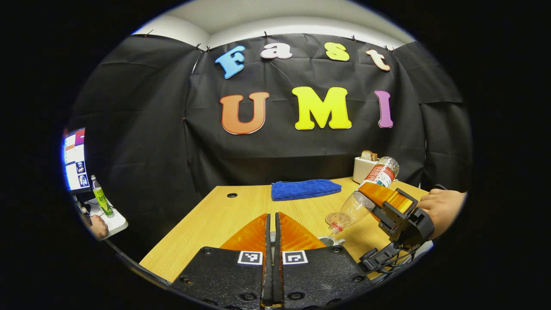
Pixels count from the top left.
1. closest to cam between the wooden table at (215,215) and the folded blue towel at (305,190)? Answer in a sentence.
Of the wooden table at (215,215) and the folded blue towel at (305,190), the lower depth value goes to the wooden table.
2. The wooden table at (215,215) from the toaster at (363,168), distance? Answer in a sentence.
Measured point to point, the wooden table at (215,215) and the toaster at (363,168) are 28.8 inches apart.
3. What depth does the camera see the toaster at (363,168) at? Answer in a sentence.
Relative to the camera, the toaster at (363,168) sits at a depth of 24.3 inches.
